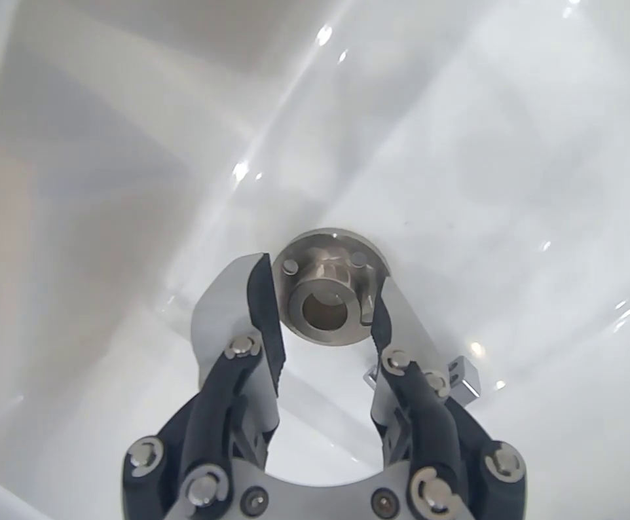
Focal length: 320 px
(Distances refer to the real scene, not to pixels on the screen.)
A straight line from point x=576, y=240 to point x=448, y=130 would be 67 mm long.
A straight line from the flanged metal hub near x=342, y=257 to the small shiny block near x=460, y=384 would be 76 mm long.
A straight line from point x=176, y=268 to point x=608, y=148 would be 179 mm long.
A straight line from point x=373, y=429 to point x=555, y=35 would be 188 mm long.
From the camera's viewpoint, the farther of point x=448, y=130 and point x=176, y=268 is point x=176, y=268.
